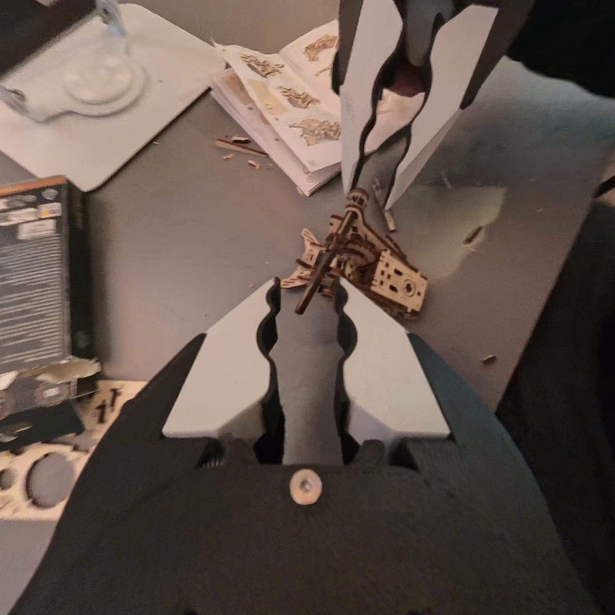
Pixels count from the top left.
Question: What's the camera's distance to the point at 284,373?
Answer: about 203 millimetres

Question: Is the point at 127,120 at a shallower depth than the point at 375,74? Answer yes or no.
Answer: no

Question: Can you estimate how far the point at 46,523 is from the point at 30,302?
Answer: about 152 millimetres

Question: In this photo, does the point at 46,523 lie less than 100 millimetres from the point the shot was taken from? Answer yes or no.
Answer: no

